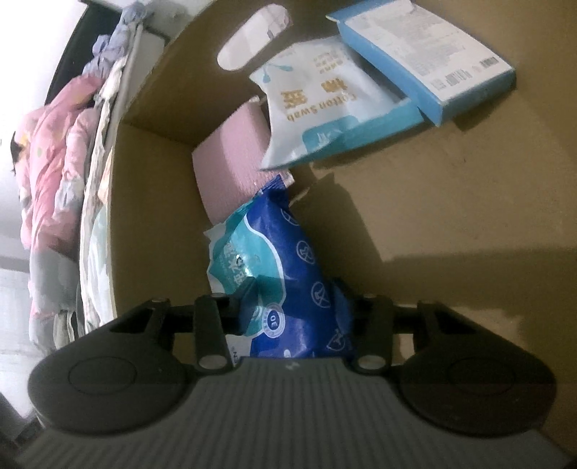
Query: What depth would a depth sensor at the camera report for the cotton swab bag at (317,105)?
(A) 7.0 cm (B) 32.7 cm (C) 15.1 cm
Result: C
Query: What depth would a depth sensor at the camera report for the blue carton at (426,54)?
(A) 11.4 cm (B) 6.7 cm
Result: A
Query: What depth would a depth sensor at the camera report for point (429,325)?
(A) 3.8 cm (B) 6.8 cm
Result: B
